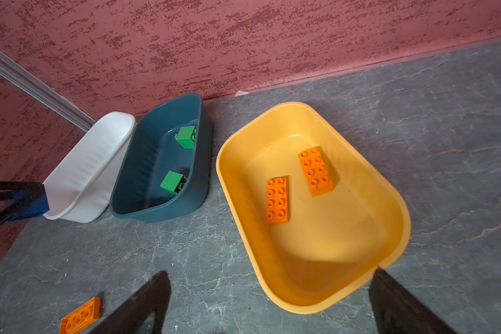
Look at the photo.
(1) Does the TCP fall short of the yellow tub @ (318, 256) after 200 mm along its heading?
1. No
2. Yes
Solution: 1.
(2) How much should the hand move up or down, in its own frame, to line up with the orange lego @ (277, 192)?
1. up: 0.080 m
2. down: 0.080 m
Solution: 2.
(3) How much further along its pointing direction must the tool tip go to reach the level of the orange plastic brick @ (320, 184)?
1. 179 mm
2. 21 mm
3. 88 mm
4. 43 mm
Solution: 1.
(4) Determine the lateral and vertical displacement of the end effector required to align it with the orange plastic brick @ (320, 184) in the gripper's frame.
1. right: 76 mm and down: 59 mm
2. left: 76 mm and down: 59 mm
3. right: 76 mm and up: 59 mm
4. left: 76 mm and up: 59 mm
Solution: 1.
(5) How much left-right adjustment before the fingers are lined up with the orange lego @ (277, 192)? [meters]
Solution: right: 0.019 m
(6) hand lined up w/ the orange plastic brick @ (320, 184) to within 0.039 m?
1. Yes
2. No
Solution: 2.
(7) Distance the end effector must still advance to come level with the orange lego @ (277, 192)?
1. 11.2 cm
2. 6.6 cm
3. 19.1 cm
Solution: 3.
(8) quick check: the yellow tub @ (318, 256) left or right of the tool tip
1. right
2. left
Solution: 1.
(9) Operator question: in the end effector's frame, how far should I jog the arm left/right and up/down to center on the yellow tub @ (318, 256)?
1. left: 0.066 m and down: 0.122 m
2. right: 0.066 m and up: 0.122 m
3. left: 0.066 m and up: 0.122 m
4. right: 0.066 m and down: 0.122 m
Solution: 4.
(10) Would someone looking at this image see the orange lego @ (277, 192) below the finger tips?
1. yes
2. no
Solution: 2.
